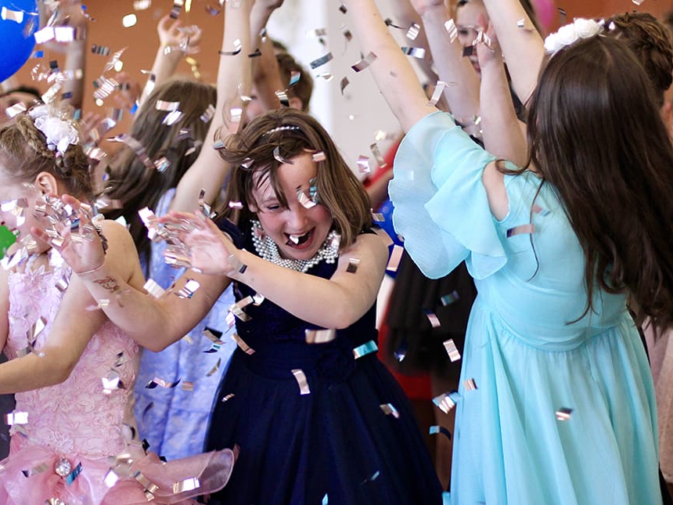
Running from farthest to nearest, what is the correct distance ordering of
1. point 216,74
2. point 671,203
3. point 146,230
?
point 216,74
point 146,230
point 671,203

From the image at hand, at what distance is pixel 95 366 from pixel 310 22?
3.28 meters

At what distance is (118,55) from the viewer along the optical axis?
1.77 m

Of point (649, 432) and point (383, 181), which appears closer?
point (649, 432)

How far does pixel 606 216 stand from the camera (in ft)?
4.58

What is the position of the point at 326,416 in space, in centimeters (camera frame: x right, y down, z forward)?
(-2, 31, 163)

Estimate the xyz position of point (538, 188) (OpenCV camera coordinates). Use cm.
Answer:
(33, -11, 142)

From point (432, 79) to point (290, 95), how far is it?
64 centimetres

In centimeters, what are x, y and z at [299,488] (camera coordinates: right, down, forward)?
(-7, 43, 158)

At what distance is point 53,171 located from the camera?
1.66 meters

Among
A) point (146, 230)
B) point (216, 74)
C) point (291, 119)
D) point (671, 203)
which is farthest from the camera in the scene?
point (216, 74)

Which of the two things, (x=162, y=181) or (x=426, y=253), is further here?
(x=162, y=181)

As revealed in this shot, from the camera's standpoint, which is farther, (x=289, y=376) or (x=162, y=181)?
(x=162, y=181)

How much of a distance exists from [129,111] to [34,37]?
0.87 m

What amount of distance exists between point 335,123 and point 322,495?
3.26 m

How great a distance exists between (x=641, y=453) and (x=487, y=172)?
2.00 ft

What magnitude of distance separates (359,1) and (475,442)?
84 centimetres

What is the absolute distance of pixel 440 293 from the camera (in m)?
2.28

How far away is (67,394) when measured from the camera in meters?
1.63

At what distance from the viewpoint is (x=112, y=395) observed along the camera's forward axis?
1649 millimetres

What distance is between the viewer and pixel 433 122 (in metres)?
1.50

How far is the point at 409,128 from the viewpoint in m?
1.56

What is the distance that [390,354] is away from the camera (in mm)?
2410
